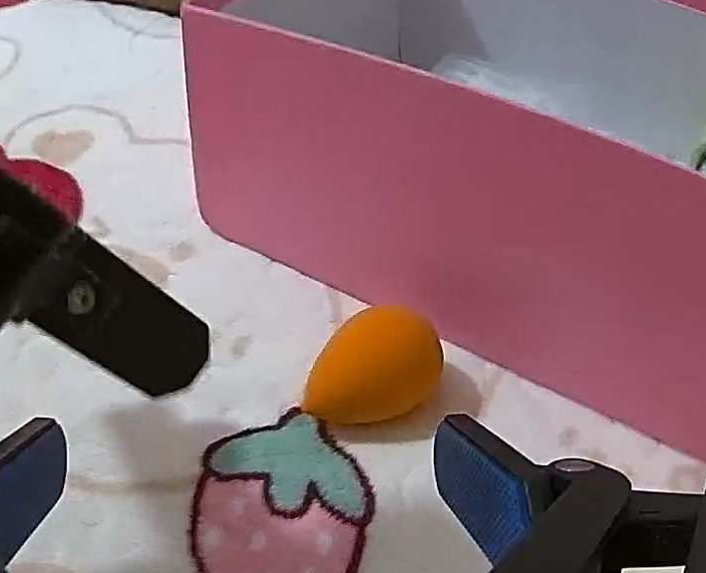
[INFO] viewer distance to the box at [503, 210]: 24 cm.
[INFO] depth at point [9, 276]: 10 cm.
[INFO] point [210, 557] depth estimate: 22 cm.
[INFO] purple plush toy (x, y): Purple plush toy not found.
